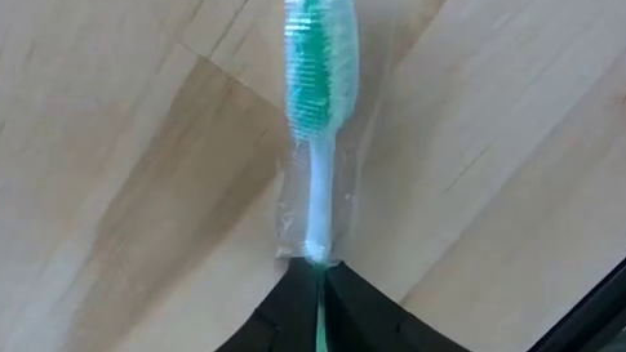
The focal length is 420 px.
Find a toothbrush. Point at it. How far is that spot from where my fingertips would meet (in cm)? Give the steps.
Where the fingertips would meet: at (315, 280), depth: about 11.0 cm
Toothbrush: at (320, 16), depth: about 8.7 cm
Ahead = object depth - fingertip depth = 8.7 - 11.0 = -2.3 cm
Right of the fingertips: about -0.1 cm
Down from the fingertips: about -5.9 cm
Straight-line distance = sqrt(ahead^2 + right^2 + down^2) = sqrt((-2.3)^2 + (-0.1)^2 + (-5.9)^2) = 6.3 cm
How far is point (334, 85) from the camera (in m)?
0.093
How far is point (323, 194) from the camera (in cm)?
10.5
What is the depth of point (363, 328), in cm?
6.7
